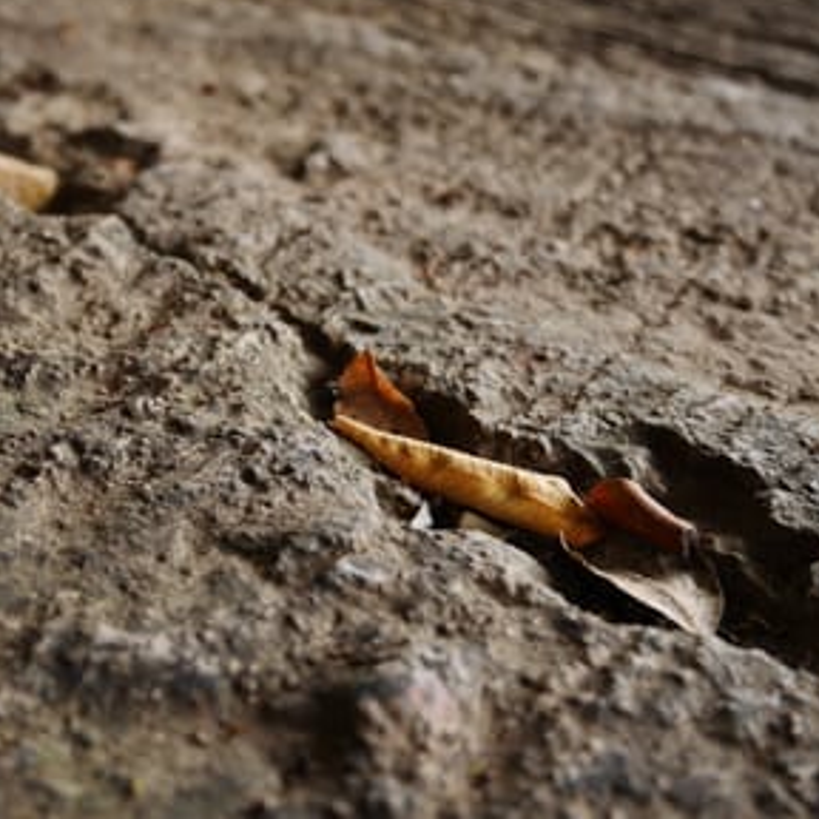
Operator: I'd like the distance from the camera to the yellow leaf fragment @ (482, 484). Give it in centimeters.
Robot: about 29.7 cm
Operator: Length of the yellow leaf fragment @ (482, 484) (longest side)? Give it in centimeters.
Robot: about 4.2 cm
